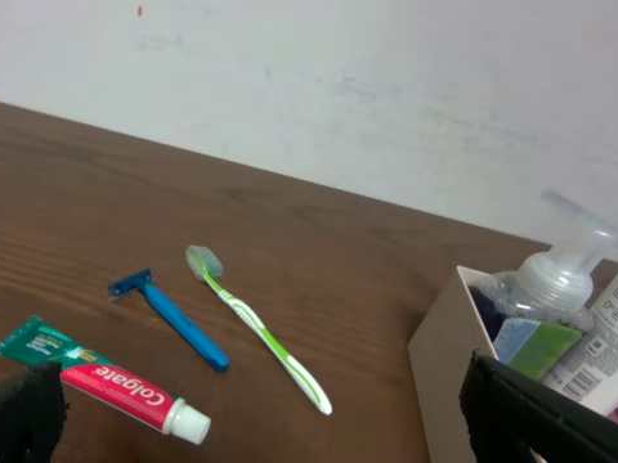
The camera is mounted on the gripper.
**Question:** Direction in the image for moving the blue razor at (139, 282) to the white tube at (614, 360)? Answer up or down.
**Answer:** down

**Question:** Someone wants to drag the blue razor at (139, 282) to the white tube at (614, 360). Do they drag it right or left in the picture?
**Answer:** right

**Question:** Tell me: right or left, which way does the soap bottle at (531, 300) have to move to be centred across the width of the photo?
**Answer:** left

